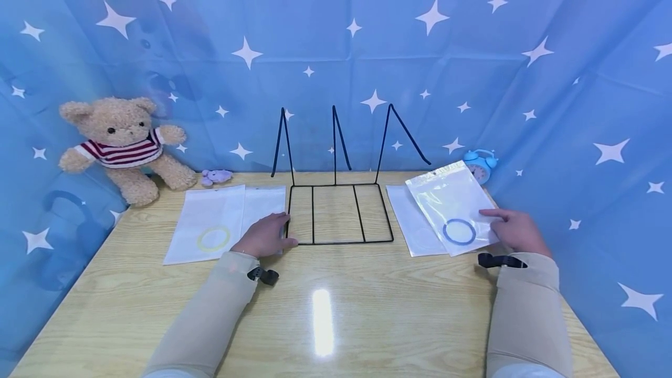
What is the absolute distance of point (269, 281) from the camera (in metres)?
0.495

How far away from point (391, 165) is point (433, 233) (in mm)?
255

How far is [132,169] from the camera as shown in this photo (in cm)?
62.9

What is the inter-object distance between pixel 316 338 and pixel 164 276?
34.5 centimetres

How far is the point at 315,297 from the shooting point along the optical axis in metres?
0.493

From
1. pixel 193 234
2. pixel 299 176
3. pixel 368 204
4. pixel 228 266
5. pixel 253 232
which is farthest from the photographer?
pixel 299 176

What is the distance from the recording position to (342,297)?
0.495 m

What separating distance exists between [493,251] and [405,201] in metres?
0.250

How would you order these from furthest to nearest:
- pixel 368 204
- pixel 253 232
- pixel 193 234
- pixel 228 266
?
pixel 368 204 > pixel 193 234 > pixel 253 232 > pixel 228 266

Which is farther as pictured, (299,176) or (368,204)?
(299,176)

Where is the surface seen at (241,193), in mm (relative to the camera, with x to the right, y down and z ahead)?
(-243, 14, 687)

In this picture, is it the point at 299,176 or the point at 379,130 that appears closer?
the point at 379,130

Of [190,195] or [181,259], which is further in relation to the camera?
[190,195]

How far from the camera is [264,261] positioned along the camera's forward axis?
0.546 metres

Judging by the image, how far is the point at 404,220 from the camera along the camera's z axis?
637mm

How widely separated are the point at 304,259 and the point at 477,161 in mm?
564

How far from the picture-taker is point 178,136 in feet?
2.071

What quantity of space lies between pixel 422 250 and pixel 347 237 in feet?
0.579

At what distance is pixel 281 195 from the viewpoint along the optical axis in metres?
0.689

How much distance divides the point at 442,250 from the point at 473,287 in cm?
10.0

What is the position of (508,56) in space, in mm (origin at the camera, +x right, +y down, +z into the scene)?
(382, -313, 526)

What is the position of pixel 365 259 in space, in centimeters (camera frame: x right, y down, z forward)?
(8.3, 17.6, 56.1)

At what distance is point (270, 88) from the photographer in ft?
1.882
